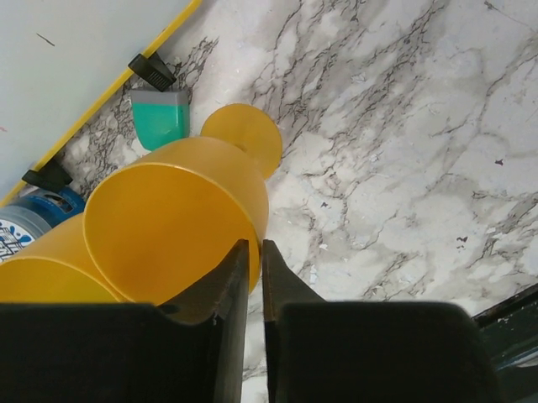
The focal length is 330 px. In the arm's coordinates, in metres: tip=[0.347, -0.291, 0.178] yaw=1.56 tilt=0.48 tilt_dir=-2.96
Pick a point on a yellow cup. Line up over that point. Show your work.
Yellow cup: at (39, 276)
Where the gripper would land: (281, 156)
Gap right in the picture ~ -0.133 m
Gap up in the picture ~ -0.038 m
Picture right, in the arm's axes = (cos(yaw), sin(yaw)) = (cos(1.56), sin(1.56)) = (0.011, 1.000)
Picture up, in the arm's axes = (-sin(yaw), cos(yaw)) = (-1.000, 0.011)
Move = gap right * picture right + gap up * picture up = -0.133 * (0.011, 1.000) + (-0.038) * (-1.000, 0.011) = (0.037, -0.133) m
New position = tip + move = (0.347, -0.291) + (0.037, -0.133) = (0.384, -0.424) m
Length of the move = sqrt(0.037**2 + (-0.133)**2) = 0.138 m
Already lined up (within 0.02 m)? 0.138 >= 0.02, so no
